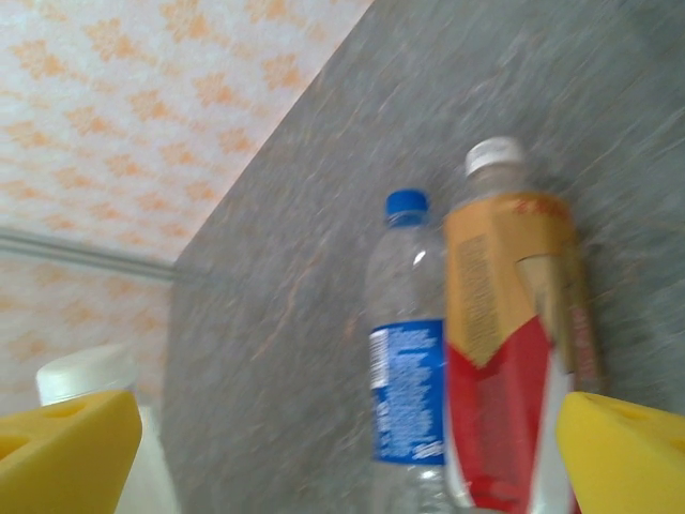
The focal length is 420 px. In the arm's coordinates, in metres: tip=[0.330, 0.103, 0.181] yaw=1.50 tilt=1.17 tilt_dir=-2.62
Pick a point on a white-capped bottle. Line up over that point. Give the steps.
White-capped bottle: pixel (88, 373)
Where the gripper would land: (645, 422)
Gap right in the image ≈ -0.152 m
Gap up in the image ≈ 0.021 m
Image right, in the arm's axes = (cos(yaw), sin(yaw)) = (cos(1.50), sin(1.50)) = (0.071, 0.997)
Image up, in the arm's axes = (-sin(yaw), cos(yaw)) = (-0.997, 0.071)
Move = gap right * image right + gap up * image up = -0.152 * (0.071, 0.997) + 0.021 * (-0.997, 0.071) = (-0.032, -0.150) m
Goal = tip + move = (0.330, 0.103) + (-0.032, -0.150) = (0.298, -0.047) m
Length of the move = sqrt((-0.032)^2 + (-0.150)^2) = 0.153 m
Lined up before the move (within 0.02 m)? 0.153 >= 0.02, so no
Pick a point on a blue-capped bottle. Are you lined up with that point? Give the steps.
Blue-capped bottle: pixel (409, 376)
Where the gripper would land: (645, 422)
Gap right in the image ≈ -0.092 m
Gap up in the image ≈ 0.026 m
Image right, in the arm's axes = (cos(yaw), sin(yaw)) = (cos(1.50), sin(1.50)) = (0.071, 0.997)
Image up, in the arm's axes = (-sin(yaw), cos(yaw)) = (-0.997, 0.071)
Move = gap right * image right + gap up * image up = -0.092 * (0.071, 0.997) + 0.026 * (-0.997, 0.071) = (-0.032, -0.090) m
Goal = tip + move = (0.330, 0.103) + (-0.032, -0.090) = (0.298, 0.013) m
Length of the move = sqrt((-0.032)^2 + (-0.090)^2) = 0.096 m
Lined up (within 0.02 m)? 0.096 >= 0.02, so no
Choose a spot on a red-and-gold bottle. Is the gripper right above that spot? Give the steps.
Red-and-gold bottle: pixel (514, 353)
Where the gripper would land: (645, 422)
Gap right in the image ≈ -0.019 m
Gap up in the image ≈ 0.026 m
Image right, in the arm's axes = (cos(yaw), sin(yaw)) = (cos(1.50), sin(1.50)) = (0.071, 0.997)
Image up, in the arm's axes = (-sin(yaw), cos(yaw)) = (-0.997, 0.071)
Move = gap right * image right + gap up * image up = -0.019 * (0.071, 0.997) + 0.026 * (-0.997, 0.071) = (-0.027, -0.017) m
Goal = tip + move = (0.330, 0.103) + (-0.027, -0.017) = (0.303, 0.086) m
Length of the move = sqrt((-0.027)^2 + (-0.017)^2) = 0.032 m
Lined up (within 0.02 m)? 0.032 >= 0.02, so no
